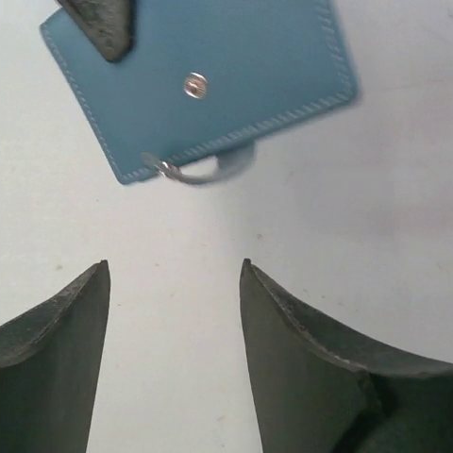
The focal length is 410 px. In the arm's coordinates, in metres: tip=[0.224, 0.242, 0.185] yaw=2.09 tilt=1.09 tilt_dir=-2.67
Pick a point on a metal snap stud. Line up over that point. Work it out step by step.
Metal snap stud: pixel (195, 85)
Going straight down, the gripper lands at: (154, 290)
Offset right in the picture ≈ 0.007 m
Offset up in the picture ≈ 0.067 m
Picture right, in the arm's axes = (cos(yaw), sin(yaw)) = (cos(2.09), sin(2.09)) = (-0.496, 0.868)
Picture up, in the arm's axes = (-sin(yaw), cos(yaw)) = (-0.868, -0.496)
Move = offset right × picture right + offset up × picture up = 0.007 × (-0.496, 0.868) + 0.067 × (-0.868, -0.496) = (-0.062, -0.027) m
New position = tip + move = (0.224, 0.242) + (-0.062, -0.027) = (0.162, 0.215) m
Distance to move = √((-0.062)² + (-0.027)²) = 0.068 m
Lined up already (within 0.02 m)? 0.068 ≥ 0.02, so no
